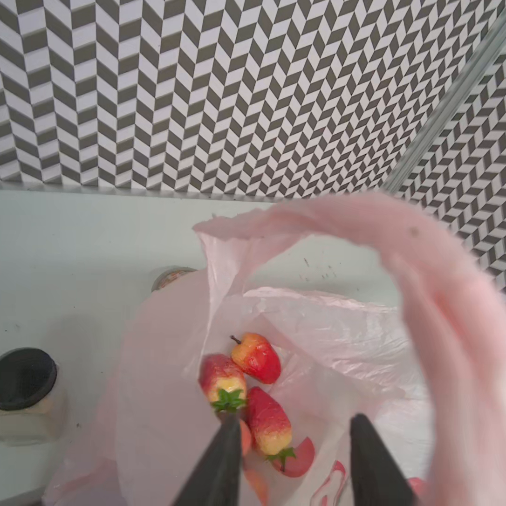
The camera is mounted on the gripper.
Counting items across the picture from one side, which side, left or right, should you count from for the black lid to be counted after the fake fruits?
right

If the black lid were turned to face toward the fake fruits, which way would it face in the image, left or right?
right

